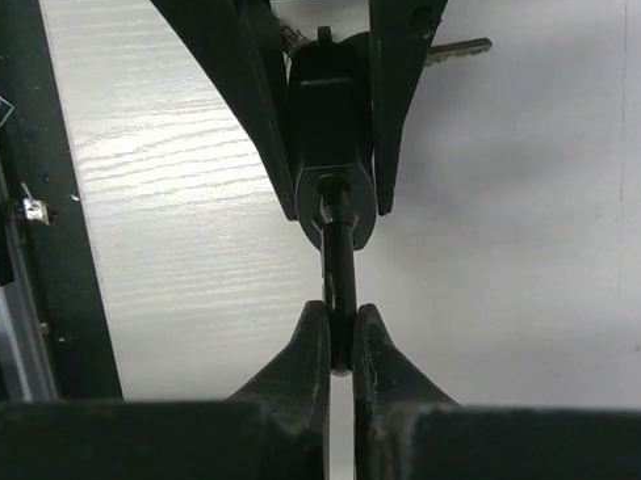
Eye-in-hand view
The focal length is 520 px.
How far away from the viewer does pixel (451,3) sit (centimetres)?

20.7 cm

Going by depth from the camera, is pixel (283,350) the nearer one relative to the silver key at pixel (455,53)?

yes

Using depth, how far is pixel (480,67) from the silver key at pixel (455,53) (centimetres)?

1.2 cm

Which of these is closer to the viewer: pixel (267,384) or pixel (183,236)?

pixel (267,384)

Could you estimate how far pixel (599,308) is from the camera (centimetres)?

23.1 cm

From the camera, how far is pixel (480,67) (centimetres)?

21.2 cm

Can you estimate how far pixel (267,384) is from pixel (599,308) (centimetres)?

20.0 cm

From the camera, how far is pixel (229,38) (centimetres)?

12.9 cm

